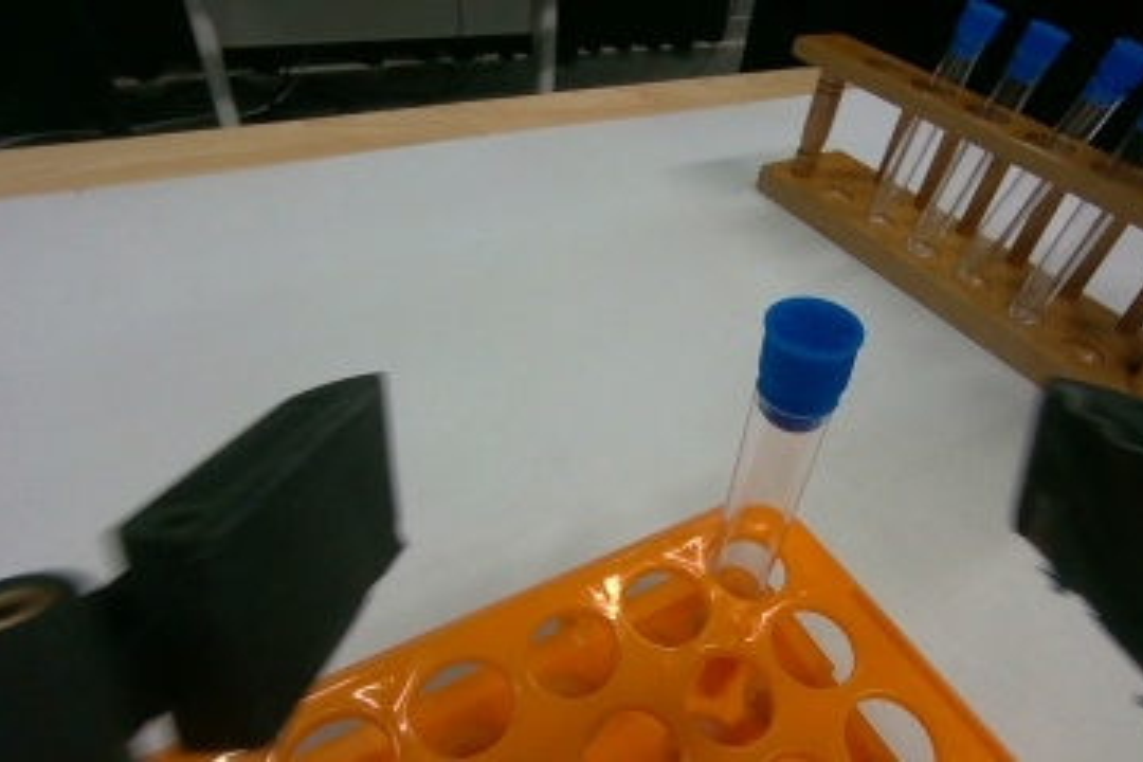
Question: In an upside-down mirrored copy of this picture, flipped only top to bottom, which half holds the wooden rack at x=1093, y=344: left or right?
Answer: Right

Question: Say the wooden rack at x=1093, y=344 is blown rightward. Does it drift toward the middle or the edge of the image?
Answer: The edge

